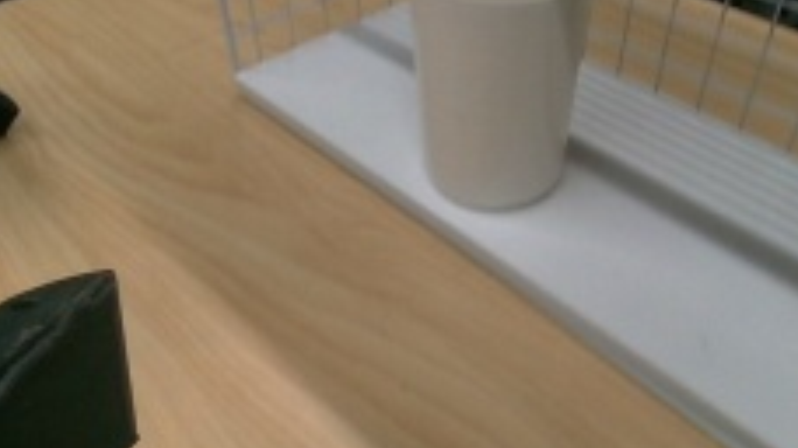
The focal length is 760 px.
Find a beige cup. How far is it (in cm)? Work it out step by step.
Location: (495, 68)
Edges: (418, 68), (579, 68)
Span in the image = 579 - 418 = 161 px
True span ~ 6.3 cm
Distance = focal length * true span / span in the image = 760 * 6.3 / 161 = 29.7 cm
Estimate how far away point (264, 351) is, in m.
0.303
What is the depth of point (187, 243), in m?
0.351
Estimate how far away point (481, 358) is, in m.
0.299
